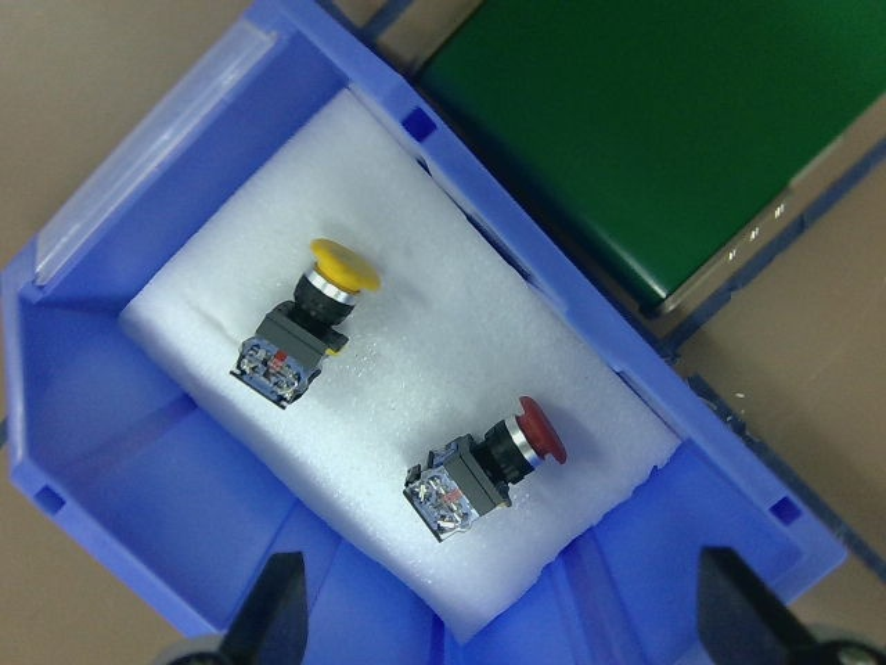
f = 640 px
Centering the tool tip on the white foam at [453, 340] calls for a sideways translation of 9 millimetres left.
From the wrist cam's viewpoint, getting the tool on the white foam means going up.
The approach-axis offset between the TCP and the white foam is 147 millimetres.
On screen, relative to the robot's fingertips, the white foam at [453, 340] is higher.
